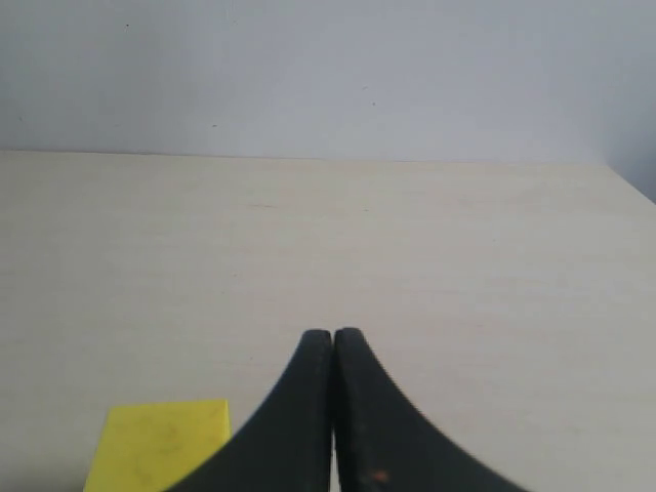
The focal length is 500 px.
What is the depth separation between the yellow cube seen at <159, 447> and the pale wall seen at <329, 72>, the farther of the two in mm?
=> I'd say 410 mm.
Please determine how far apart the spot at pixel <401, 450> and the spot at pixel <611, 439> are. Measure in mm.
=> approx 304 mm
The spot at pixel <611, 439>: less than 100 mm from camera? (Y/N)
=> N
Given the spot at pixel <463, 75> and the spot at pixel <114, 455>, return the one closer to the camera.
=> The closer one is the spot at pixel <114, 455>.
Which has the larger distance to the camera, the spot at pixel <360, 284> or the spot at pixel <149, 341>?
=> The spot at pixel <360, 284> sits farther back.
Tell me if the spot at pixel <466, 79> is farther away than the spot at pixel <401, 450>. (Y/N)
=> Y
